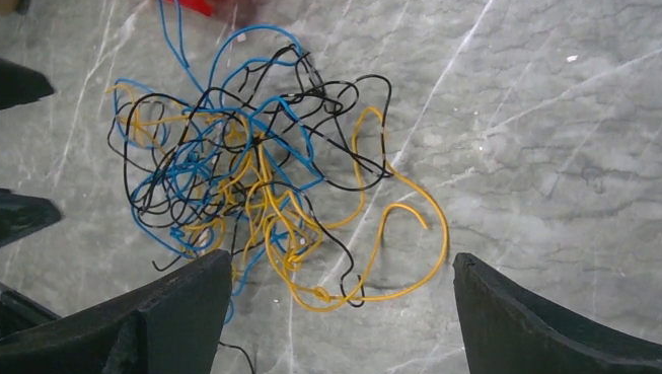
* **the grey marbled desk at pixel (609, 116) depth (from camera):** 186mm
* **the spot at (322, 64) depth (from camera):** 266mm
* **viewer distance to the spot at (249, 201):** 289mm
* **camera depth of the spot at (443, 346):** 223mm
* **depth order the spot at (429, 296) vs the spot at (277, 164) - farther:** the spot at (277, 164)
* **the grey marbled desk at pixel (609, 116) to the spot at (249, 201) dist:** 206mm
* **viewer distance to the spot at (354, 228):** 252mm
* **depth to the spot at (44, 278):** 427mm
